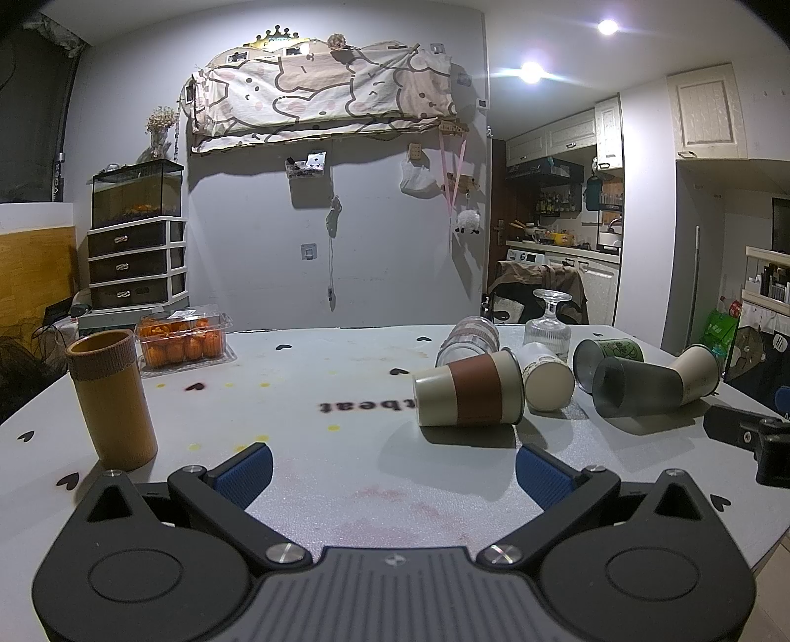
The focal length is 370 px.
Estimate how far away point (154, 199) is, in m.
0.91
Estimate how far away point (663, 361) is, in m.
0.59
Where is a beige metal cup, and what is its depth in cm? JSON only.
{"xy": [475, 391], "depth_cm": 34.7}
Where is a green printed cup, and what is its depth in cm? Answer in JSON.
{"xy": [591, 350], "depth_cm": 45.0}
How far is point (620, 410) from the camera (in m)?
0.38
